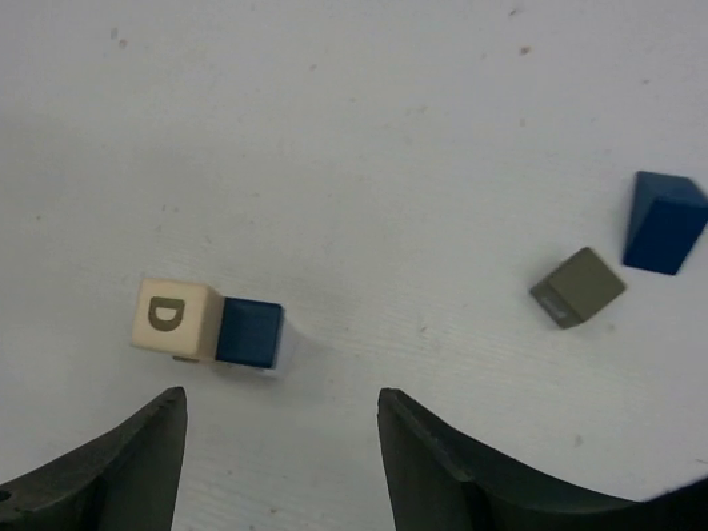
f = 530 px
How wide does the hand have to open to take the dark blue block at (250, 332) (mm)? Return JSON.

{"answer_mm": 26}

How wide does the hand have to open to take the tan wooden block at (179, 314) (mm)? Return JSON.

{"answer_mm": 34}

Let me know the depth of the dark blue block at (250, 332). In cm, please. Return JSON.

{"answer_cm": 23.4}

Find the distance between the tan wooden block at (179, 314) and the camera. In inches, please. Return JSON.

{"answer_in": 8.2}

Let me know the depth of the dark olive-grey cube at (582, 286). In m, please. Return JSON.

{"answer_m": 0.261}

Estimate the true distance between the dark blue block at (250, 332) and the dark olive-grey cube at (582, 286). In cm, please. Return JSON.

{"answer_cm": 16.8}

